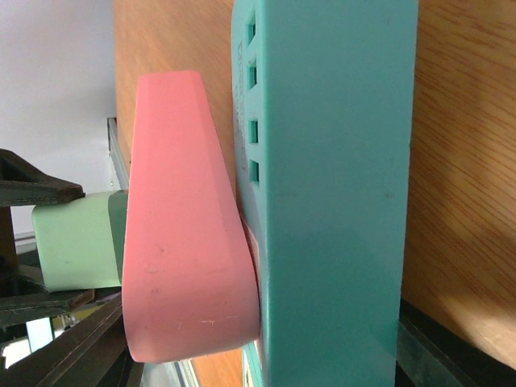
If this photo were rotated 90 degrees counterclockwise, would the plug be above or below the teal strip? below
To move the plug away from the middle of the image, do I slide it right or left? left
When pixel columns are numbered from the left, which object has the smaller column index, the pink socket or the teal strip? the pink socket
